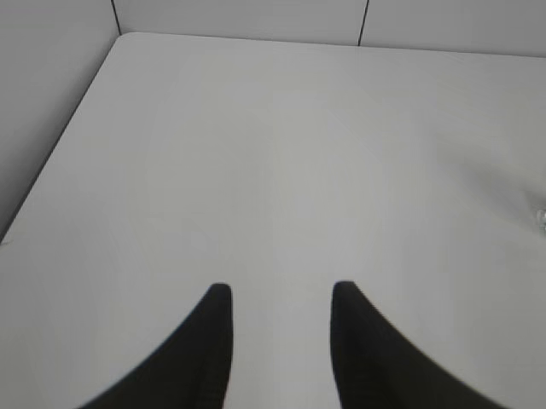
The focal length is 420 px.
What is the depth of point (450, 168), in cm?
50.9
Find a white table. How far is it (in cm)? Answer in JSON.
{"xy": [281, 153], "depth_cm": 52.0}
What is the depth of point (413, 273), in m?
0.405
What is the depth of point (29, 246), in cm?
41.4
